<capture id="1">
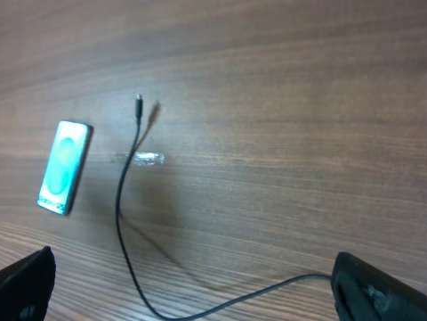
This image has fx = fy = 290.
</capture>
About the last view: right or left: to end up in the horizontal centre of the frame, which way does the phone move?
right

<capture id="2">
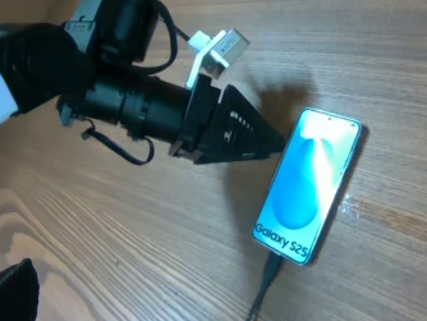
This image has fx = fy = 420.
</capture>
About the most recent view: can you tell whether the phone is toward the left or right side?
right

